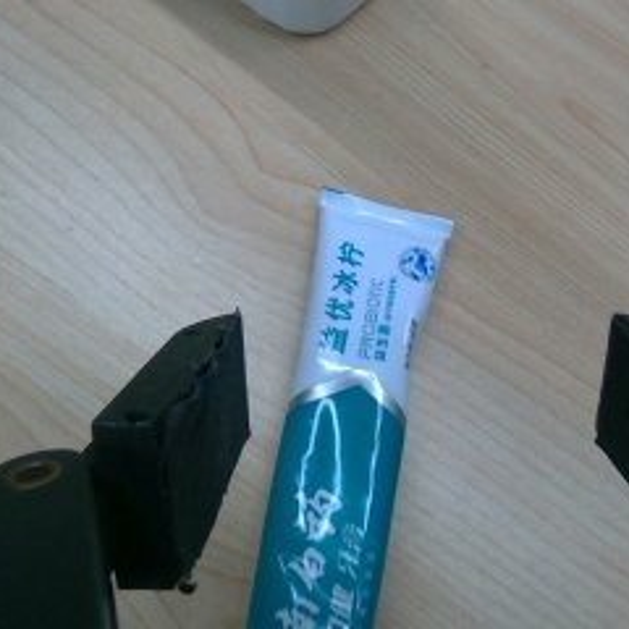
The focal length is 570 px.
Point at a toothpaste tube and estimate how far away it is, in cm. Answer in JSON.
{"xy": [378, 252], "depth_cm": 18.4}
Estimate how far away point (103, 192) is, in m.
0.186
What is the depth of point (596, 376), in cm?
20.1
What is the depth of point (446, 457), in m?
0.183
